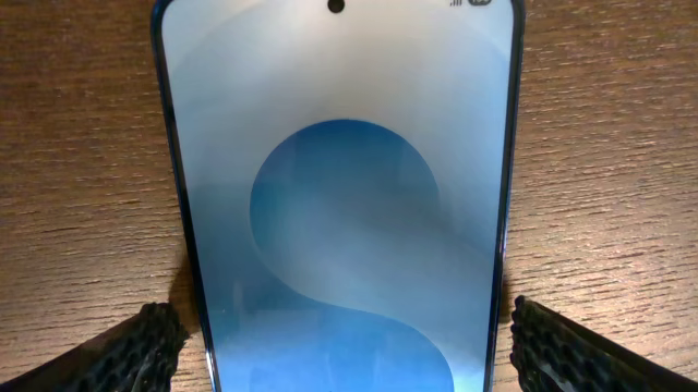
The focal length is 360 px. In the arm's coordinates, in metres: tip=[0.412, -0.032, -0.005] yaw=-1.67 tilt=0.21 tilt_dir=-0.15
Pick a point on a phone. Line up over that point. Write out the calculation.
Phone: pixel (340, 98)
Going straight down, the gripper lands at: (346, 321)
Error right in the picture ≈ -0.002 m
Error up in the picture ≈ 0.058 m
Picture right, in the arm's axes = (cos(yaw), sin(yaw)) = (cos(-1.67), sin(-1.67)) = (-0.099, -0.995)
Picture up, in the arm's axes = (-sin(yaw), cos(yaw)) = (0.995, -0.099)
Move = error right × picture right + error up × picture up = -0.002 × (-0.099, -0.995) + 0.058 × (0.995, -0.099) = (0.058, -0.004) m
New position = tip + move = (0.412, -0.032) + (0.058, -0.004) = (0.470, -0.036) m
Distance to move = √(0.058² + (-0.004)²) = 0.058 m
Lined up before moving (within 0.02 m)? 0.058 ≥ 0.02, so no
